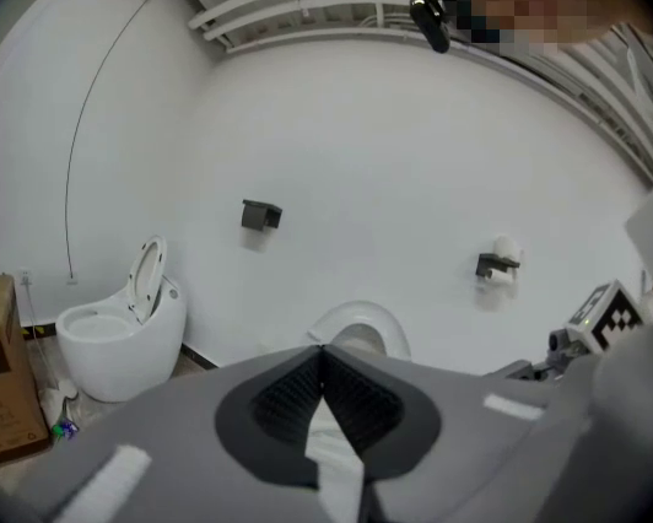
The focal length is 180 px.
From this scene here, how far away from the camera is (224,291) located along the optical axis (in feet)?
3.093

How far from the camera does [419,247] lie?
2.514ft

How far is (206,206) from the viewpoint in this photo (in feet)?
3.178

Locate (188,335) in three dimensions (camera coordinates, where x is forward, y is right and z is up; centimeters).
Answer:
(100.5, -91.4, -50.6)

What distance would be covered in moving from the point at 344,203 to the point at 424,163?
0.425m

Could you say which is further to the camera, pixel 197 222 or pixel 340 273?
pixel 197 222

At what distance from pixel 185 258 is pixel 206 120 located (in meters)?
1.019

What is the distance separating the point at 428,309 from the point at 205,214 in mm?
1304

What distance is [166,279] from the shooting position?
29.08 inches

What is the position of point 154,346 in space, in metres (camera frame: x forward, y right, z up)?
(0.608, -0.783, -0.401)

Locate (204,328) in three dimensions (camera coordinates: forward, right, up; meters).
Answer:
(0.976, -0.750, -0.421)

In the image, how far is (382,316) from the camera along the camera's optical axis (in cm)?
50.0

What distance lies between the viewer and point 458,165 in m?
0.721

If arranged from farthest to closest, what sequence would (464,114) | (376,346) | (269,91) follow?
(269,91) > (464,114) > (376,346)

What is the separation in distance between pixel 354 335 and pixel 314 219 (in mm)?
546

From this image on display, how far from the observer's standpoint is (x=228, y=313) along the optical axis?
3.071 ft

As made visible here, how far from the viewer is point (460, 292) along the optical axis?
0.731m

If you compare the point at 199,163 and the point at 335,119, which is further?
the point at 199,163

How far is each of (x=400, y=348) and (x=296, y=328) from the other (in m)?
0.534

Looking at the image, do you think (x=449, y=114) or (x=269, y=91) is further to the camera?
(x=269, y=91)

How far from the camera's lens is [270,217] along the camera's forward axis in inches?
33.57

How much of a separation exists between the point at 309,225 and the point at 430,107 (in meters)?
0.904

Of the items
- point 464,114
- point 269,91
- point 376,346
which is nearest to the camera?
point 376,346
